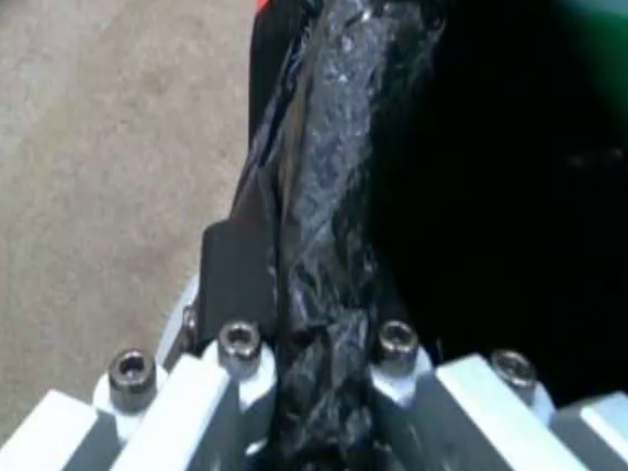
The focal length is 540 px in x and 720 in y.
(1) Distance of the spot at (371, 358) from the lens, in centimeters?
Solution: about 10.3 centimetres
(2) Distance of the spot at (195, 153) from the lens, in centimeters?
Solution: about 57.7 centimetres
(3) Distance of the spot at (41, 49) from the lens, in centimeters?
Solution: about 57.6 centimetres
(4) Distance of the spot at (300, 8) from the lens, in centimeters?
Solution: about 14.4 centimetres
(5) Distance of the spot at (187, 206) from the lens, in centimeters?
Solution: about 54.4 centimetres
